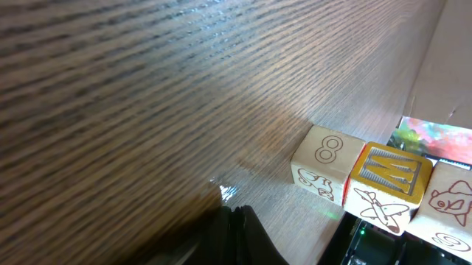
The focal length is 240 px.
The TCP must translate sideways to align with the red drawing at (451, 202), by 8.7 centimeters to the right.
